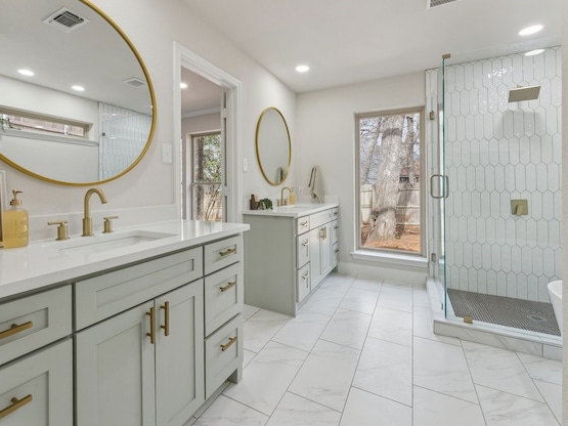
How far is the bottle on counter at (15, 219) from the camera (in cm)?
109.9
